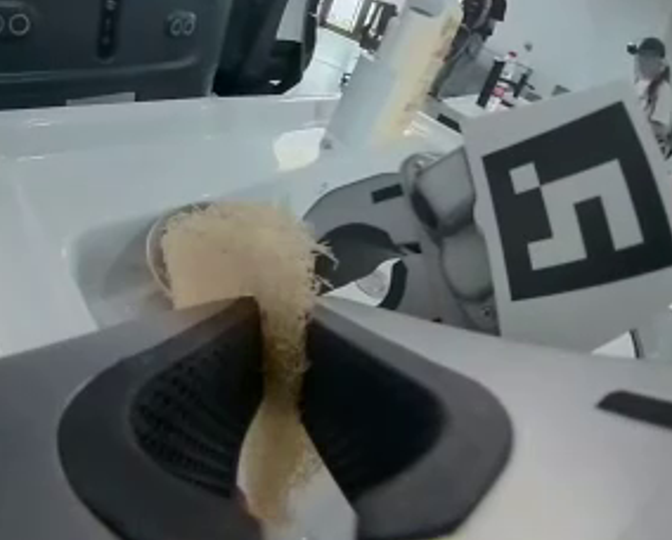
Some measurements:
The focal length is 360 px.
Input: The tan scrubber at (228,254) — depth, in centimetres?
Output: 11 centimetres
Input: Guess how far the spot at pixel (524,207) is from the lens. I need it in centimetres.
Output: 11 centimetres
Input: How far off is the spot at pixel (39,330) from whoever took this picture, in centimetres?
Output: 14 centimetres
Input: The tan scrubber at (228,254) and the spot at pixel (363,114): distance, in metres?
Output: 0.38 metres
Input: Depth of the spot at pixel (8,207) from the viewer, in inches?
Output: 6 inches
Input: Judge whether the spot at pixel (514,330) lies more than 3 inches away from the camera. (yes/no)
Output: Yes
